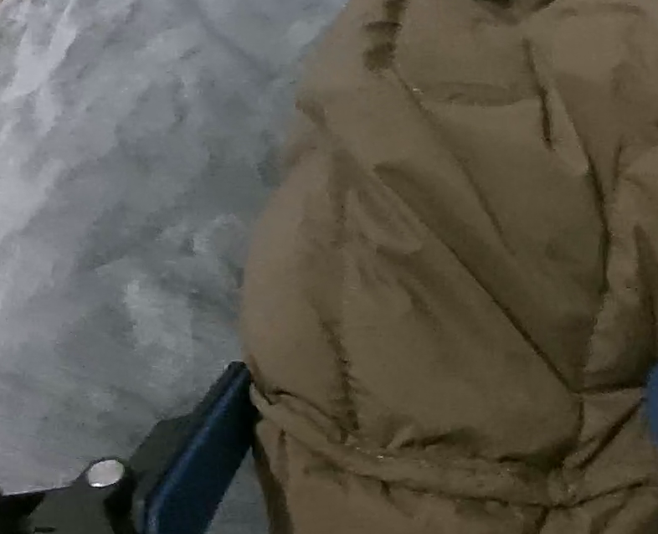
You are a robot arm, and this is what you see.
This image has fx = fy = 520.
Operator: Is the spot at (107, 325) at less than 34 centimeters from the camera?
Robot: Yes
Operator: Which one's further back, the spot at (641, 380) or the spot at (120, 14)?
Robot: spot at (120, 14)
Operator: how far apart the spot at (429, 384) and the spot at (120, 14)
[cm] Leave out the unit.
Robot: 35.7
Operator: Is the spot at (187, 157) at a shallower depth than the spot at (537, 358)?
Robot: No
